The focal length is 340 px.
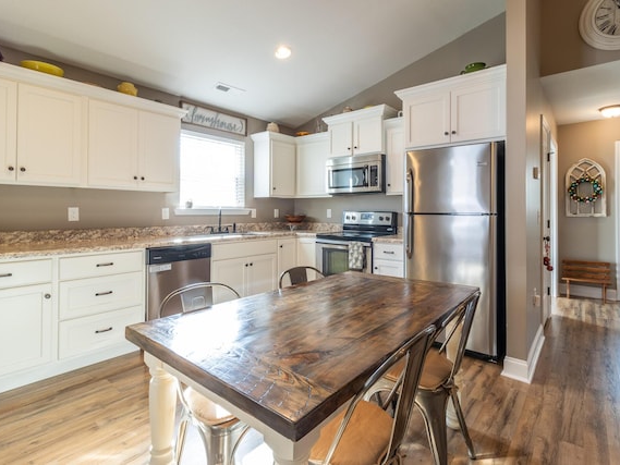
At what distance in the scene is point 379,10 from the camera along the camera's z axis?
9.81 feet

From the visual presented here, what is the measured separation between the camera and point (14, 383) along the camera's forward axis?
2.19 meters

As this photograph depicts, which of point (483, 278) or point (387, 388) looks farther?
point (483, 278)

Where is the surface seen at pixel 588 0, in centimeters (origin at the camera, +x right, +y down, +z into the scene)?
(236, -197, 289)

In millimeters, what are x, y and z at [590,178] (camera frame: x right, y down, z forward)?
(3709, -722, 4517)

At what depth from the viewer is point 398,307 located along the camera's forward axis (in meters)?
1.47

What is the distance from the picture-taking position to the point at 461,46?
3.59 metres

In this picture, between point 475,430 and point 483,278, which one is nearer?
point 475,430

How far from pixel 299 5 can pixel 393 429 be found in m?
3.04

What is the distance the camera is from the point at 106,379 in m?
2.35

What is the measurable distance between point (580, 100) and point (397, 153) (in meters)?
2.04

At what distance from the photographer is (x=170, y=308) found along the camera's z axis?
2.88m

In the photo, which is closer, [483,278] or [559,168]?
[483,278]

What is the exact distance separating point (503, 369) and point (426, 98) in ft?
7.58

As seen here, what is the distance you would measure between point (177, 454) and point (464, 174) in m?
2.61

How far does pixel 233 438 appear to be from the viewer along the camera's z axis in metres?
1.21

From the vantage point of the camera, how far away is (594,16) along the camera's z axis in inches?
112

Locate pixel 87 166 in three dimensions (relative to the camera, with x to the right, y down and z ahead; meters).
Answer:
(-1.79, -0.54, 2.73)

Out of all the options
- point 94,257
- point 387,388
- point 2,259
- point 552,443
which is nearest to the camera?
point 387,388

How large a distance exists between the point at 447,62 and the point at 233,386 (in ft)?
13.1

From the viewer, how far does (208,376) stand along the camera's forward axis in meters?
0.88

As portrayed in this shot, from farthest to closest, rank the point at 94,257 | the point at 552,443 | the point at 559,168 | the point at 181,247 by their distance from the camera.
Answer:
the point at 559,168, the point at 181,247, the point at 94,257, the point at 552,443

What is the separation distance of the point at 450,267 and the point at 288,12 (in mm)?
2499
